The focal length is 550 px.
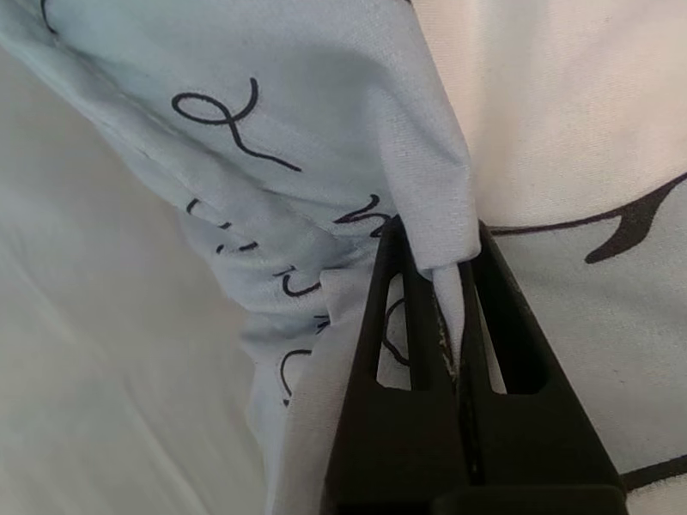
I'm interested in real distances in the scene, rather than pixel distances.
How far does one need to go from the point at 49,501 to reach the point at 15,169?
0.336ft

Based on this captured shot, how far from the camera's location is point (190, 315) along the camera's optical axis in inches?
8.12

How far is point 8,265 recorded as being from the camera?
0.581ft

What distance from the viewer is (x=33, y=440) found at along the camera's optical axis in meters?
0.17

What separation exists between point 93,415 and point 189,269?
59 millimetres

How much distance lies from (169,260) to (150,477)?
0.07 m

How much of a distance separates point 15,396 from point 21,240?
0.05 m

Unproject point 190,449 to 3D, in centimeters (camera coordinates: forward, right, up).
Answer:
(19.0, -5.0, -6.3)

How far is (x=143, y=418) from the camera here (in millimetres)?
185

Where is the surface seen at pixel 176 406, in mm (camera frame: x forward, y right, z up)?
(192, -55, -50)

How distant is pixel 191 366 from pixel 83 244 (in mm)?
55

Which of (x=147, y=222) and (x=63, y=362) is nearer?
(x=63, y=362)

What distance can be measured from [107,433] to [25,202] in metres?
0.08

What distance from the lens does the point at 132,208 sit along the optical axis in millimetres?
207

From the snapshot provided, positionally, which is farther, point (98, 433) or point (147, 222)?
point (147, 222)

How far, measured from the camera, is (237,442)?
0.20 meters

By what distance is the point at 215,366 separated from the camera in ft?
0.67

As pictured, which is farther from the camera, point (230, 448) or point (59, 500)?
point (230, 448)

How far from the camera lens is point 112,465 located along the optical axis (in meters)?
0.17

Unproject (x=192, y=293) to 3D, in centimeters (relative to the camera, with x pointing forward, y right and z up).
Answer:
(20.9, -5.4, -1.3)

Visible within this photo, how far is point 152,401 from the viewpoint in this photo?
7.41 inches
